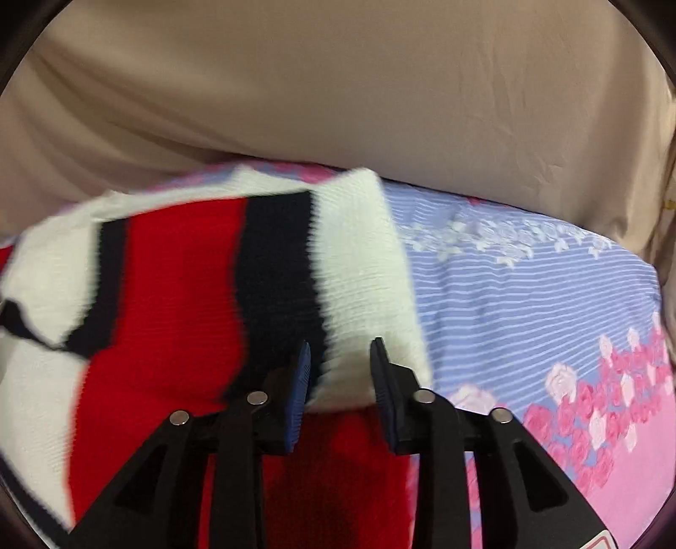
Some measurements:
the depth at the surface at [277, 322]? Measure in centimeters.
The surface at [277, 322] sits about 15.4 centimeters away.
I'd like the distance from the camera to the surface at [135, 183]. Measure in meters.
Somewhere near 0.277 meters.
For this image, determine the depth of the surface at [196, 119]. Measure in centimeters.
18.5 centimeters, roughly.
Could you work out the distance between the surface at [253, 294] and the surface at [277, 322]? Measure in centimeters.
Roughly 2.6 centimeters in a straight line.
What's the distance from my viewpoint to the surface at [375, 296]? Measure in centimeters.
15.5 centimeters or so.
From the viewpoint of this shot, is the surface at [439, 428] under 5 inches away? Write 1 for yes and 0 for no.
1
